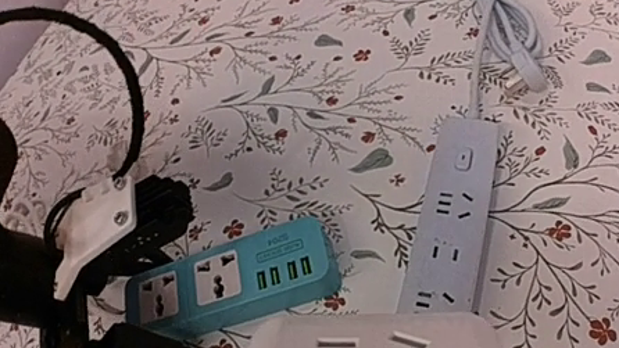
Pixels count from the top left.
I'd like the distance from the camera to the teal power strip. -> 306 mm
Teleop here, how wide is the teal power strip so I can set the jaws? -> 55 mm
